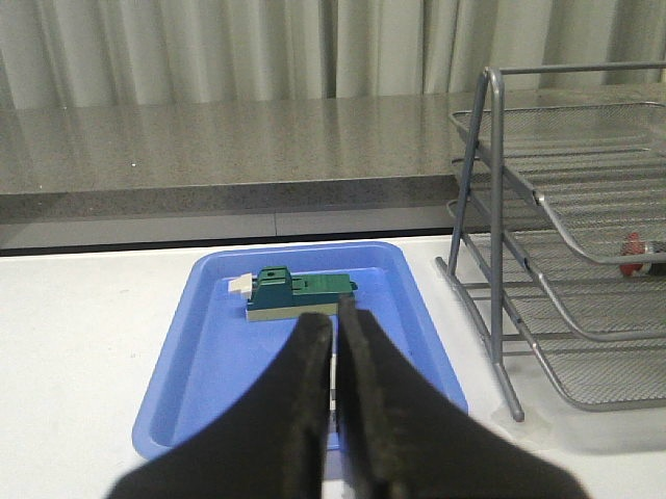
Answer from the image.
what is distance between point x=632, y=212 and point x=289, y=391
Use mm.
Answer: 446 millimetres
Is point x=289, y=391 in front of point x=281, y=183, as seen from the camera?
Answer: Yes
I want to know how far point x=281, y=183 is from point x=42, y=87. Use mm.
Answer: 842 millimetres
